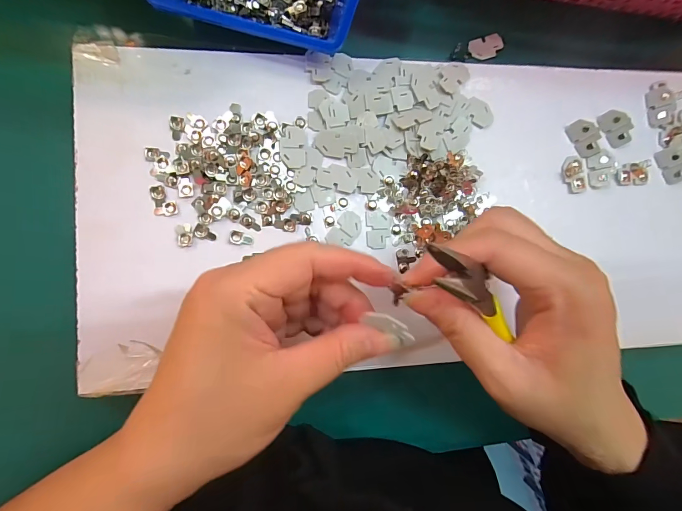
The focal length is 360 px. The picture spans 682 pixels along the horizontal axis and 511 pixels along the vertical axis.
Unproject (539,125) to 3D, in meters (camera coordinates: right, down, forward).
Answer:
(0.144, -0.094, 0.261)

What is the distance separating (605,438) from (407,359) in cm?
10.9

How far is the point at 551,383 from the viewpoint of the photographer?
6.05 inches

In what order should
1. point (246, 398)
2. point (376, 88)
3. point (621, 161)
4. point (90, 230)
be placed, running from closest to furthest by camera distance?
1. point (246, 398)
2. point (90, 230)
3. point (376, 88)
4. point (621, 161)

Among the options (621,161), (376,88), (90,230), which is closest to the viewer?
(90,230)

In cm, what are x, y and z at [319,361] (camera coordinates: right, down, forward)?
(-0.9, 4.6, 15.6)

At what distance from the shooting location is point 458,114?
0.809ft

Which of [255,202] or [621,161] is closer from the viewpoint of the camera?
[255,202]

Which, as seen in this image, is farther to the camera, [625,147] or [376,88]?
[625,147]

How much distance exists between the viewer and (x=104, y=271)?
21.3cm

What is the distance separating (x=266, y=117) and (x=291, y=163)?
0.108 ft

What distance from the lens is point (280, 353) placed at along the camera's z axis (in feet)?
0.498

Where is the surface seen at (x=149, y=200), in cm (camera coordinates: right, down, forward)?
(-11.5, -3.3, 21.6)

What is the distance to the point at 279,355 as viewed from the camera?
151 millimetres

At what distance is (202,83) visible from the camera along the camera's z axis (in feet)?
0.744

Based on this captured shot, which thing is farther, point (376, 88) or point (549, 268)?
point (376, 88)

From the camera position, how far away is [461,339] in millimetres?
163

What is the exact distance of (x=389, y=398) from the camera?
10.53 inches

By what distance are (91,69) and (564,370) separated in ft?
0.963

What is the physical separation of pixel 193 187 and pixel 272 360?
126mm

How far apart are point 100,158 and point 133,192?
0.087 feet

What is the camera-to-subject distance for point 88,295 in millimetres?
211

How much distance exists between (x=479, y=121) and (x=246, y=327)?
8.28 inches
